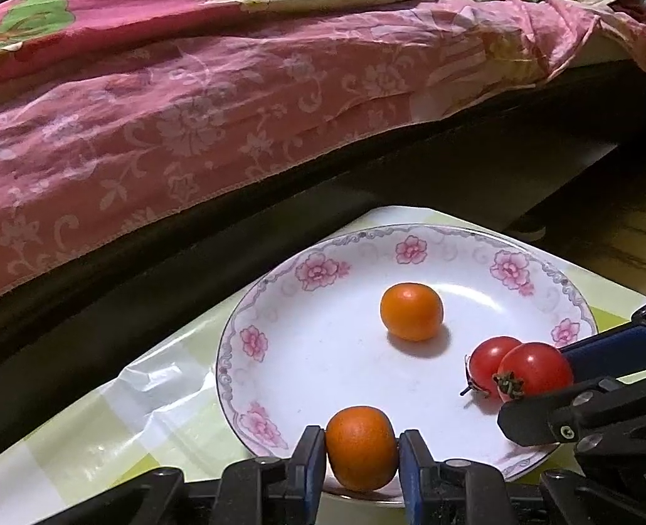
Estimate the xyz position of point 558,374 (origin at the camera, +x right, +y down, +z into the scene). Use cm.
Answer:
(8.6, 3.9, 15.1)

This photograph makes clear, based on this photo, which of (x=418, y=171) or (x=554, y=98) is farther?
(x=554, y=98)

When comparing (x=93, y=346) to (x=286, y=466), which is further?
(x=93, y=346)

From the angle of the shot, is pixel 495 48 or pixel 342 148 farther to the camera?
pixel 495 48

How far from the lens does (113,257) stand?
258 mm

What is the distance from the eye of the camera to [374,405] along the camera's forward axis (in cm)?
21.1

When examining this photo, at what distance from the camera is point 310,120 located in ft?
1.058

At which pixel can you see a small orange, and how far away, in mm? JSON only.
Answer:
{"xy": [361, 455], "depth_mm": 133}

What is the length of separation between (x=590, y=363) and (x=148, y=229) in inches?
9.61

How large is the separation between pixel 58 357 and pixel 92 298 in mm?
40

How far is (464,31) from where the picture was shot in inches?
15.59

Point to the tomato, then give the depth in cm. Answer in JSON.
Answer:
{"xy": [539, 369], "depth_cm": 15.3}

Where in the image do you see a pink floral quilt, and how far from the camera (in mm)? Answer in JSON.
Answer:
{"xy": [172, 83], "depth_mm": 267}

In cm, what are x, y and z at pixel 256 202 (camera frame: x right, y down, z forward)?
(-4.5, -4.1, 30.9)

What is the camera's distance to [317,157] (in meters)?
0.334

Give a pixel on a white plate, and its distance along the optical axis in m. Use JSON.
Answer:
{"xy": [335, 372], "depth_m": 0.231}

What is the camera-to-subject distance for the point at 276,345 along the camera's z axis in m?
0.244

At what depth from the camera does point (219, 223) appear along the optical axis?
0.964 ft

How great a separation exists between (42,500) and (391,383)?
0.194m

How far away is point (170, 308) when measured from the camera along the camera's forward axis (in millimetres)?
277

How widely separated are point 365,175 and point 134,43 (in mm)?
196
